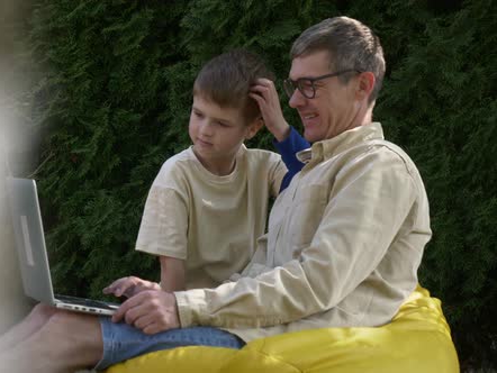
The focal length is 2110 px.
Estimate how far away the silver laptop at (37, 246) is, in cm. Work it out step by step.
Opposite edges: (12, 177), (105, 316)
Physical size ≈ 28.3 cm
Apparent size = √((105 − 12)² + (316 − 177)²) = 167 px
Distance = focal length × physical size ÷ apparent size = 2110 × 28.3 ÷ 167 = 357.6 cm
